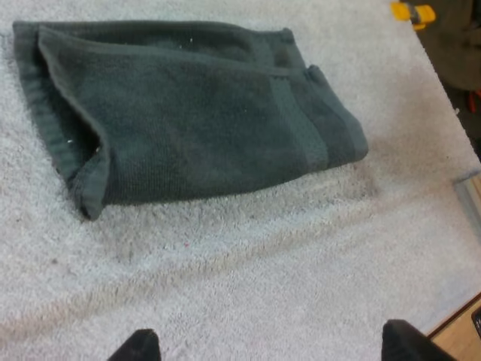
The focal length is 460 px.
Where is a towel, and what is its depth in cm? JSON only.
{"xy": [152, 110], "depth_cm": 35.7}
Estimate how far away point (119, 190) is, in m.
0.32
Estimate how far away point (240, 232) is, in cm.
37.6
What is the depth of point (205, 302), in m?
0.34
